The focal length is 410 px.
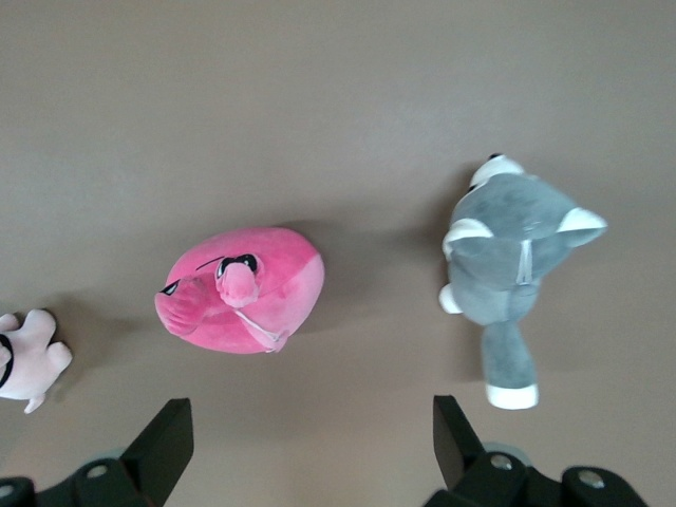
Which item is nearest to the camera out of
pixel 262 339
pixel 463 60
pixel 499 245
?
pixel 499 245

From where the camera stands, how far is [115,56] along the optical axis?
51.2 cm

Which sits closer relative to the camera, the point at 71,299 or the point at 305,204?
the point at 305,204

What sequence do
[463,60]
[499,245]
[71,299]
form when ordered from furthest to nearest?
[71,299], [463,60], [499,245]

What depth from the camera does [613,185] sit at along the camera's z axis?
498 mm

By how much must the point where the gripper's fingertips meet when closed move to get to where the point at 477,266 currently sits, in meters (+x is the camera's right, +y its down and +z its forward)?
(0.144, -0.049, 0.232)

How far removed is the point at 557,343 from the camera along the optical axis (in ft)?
1.785

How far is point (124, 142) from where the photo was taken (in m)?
0.532

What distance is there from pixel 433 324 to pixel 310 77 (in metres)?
0.356

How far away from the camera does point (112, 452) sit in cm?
63.2

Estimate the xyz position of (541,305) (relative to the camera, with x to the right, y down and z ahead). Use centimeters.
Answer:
(26.4, 6.7, 53.6)

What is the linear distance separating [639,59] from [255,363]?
0.614 m

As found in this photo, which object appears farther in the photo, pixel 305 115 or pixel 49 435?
pixel 49 435

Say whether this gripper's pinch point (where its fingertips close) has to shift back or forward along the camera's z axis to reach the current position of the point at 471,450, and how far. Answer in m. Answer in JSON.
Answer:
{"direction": "back", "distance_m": 0.050}

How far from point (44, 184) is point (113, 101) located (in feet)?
0.500

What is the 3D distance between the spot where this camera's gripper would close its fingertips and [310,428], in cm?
47.7

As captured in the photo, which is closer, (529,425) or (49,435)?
(529,425)

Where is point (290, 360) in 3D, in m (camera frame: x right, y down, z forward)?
(-0.070, 0.149, 0.578)

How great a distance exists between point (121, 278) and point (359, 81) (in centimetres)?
41.7

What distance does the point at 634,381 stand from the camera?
54.7 centimetres

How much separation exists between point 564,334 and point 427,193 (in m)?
0.264

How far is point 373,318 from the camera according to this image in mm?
556

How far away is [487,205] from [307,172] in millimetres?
236

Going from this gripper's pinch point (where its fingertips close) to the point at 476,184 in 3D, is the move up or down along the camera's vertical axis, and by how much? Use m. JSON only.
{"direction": "up", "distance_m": 0.134}

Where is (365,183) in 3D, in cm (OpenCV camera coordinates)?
(3.2, -9.1, 52.0)

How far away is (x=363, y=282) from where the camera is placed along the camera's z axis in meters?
0.547

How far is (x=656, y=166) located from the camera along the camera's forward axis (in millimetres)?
489
